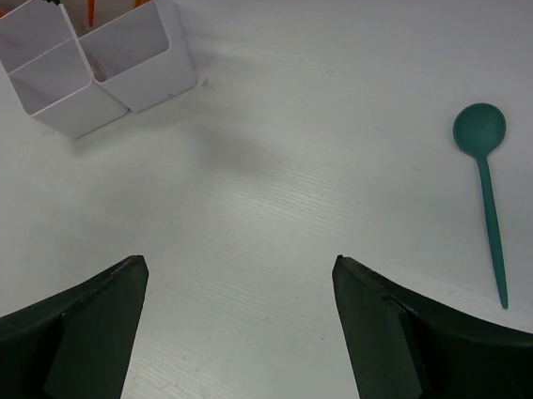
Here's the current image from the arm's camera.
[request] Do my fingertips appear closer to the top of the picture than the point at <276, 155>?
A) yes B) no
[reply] B
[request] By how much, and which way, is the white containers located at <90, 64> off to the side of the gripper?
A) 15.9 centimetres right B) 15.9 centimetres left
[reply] B
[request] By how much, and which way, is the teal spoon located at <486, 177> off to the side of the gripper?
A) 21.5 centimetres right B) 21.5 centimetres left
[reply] A
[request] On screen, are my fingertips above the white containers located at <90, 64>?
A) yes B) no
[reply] B
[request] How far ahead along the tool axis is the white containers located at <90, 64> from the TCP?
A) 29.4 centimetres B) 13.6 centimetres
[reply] A
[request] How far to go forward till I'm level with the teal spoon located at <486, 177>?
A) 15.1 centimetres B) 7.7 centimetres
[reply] A
